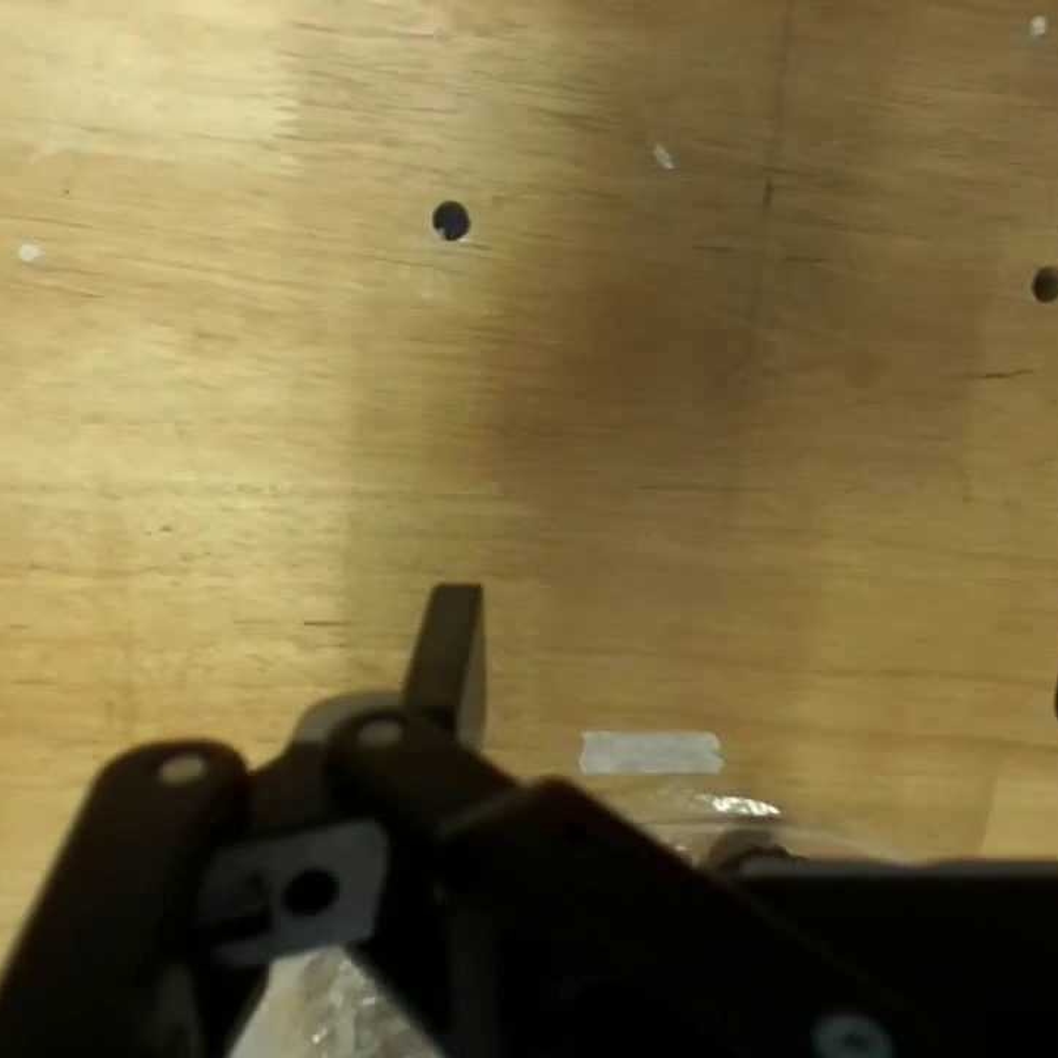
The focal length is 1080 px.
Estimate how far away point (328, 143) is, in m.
0.263
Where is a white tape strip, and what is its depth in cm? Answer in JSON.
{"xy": [651, 754], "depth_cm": 30.7}
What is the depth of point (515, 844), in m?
0.089
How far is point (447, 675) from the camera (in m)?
0.128
